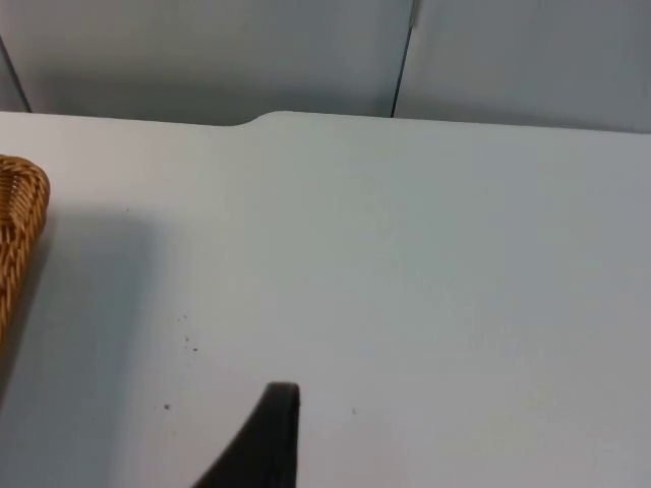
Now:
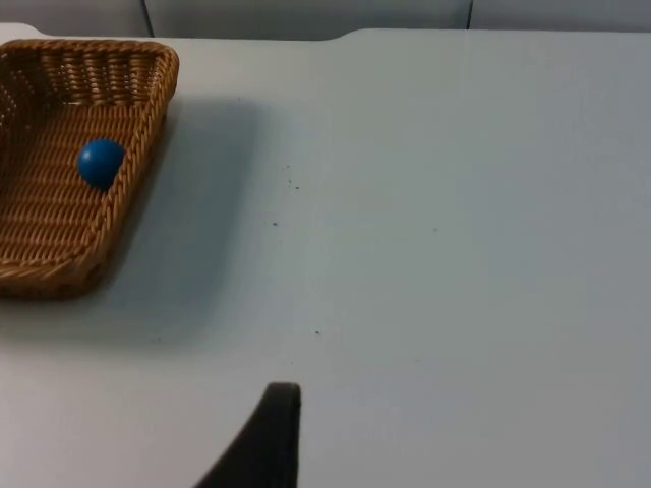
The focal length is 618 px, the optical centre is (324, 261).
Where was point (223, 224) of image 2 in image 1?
[104, 405]
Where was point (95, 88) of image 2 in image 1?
out of view
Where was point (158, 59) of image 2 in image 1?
[22, 181]
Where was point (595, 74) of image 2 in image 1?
[527, 188]
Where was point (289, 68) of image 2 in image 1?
[190, 165]
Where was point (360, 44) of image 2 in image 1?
[273, 132]
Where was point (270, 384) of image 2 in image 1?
on the gripper
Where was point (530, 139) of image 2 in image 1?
[457, 279]
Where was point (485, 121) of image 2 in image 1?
[410, 251]
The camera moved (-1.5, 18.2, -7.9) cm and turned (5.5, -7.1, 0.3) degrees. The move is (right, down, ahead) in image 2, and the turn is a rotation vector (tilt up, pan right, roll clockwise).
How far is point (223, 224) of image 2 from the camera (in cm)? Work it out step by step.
In image 1: (104, 405)
Lens distortion: small
Without the rotation = (104, 405) rotated by (-5.5, 7.1, -0.3) degrees = (183, 464)
Shift in y = 464 - 224 = 240 px
Pixels from centre = 464 - 261 = 203 px
Depth = (focal length · move down - pixels from centre · move ahead) / shift = (618 · 18.2 - 203 · (-7.9)) / 240 = (11247.6 - (-1603.7)) / 240 = 12851.3 / 240 = 53.5 cm
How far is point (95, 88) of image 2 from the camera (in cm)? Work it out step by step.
In image 1: out of view, so can't triangulate
Depth ≈ 63.3 cm
